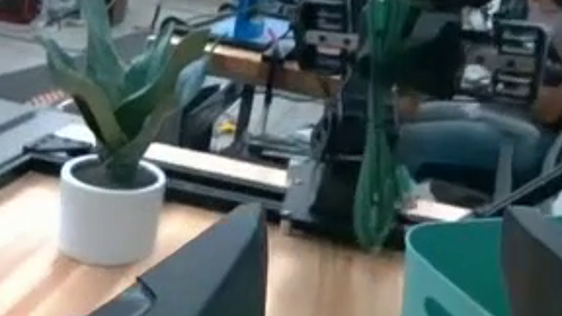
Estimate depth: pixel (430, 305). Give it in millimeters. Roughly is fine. Roughly 465 millimeters
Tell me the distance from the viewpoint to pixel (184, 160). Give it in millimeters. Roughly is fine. Roughly 866 millimeters
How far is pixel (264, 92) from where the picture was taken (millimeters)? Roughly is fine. Roughly 1833 millimeters
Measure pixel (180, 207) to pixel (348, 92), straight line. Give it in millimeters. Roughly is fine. Roughly 243 millimeters
